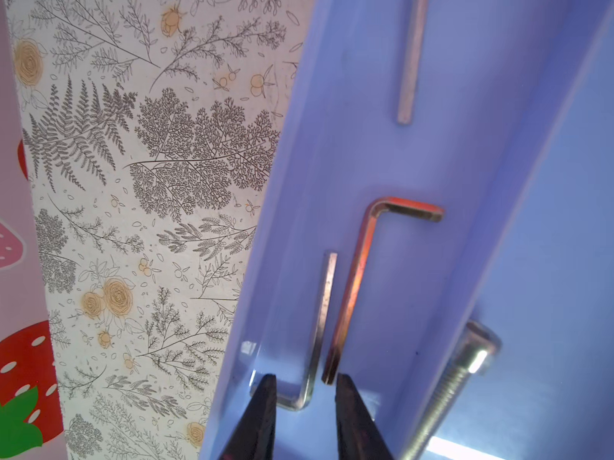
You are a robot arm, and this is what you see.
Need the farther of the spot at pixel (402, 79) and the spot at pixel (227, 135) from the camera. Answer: The spot at pixel (227, 135).
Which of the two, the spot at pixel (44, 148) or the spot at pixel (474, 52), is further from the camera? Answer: The spot at pixel (44, 148).
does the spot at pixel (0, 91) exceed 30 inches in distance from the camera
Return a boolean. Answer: False
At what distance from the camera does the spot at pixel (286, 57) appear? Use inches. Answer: About 7.9 inches.
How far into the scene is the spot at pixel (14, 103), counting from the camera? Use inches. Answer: About 13.0 inches.
